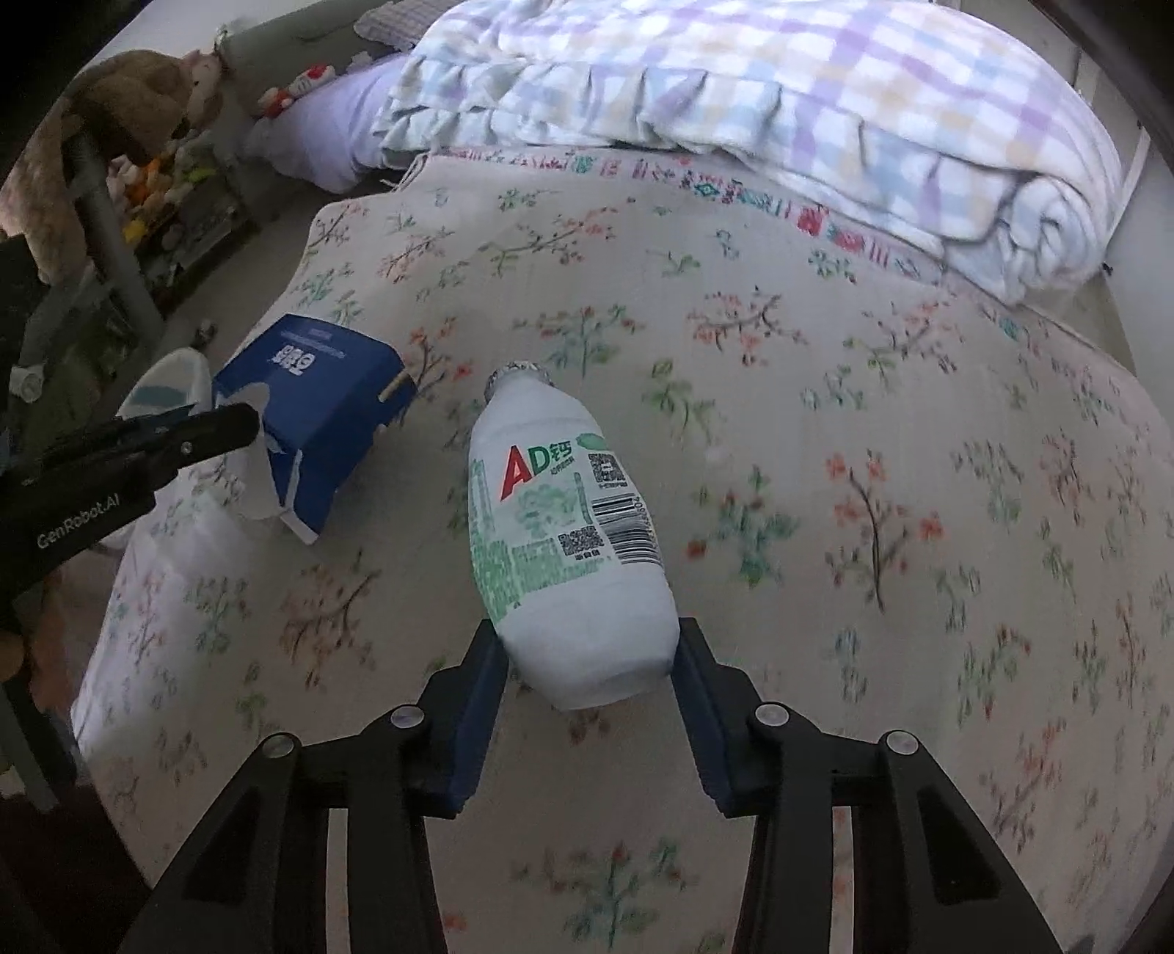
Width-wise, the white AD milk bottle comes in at 4.8 centimetres.
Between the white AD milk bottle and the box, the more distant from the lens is the box.
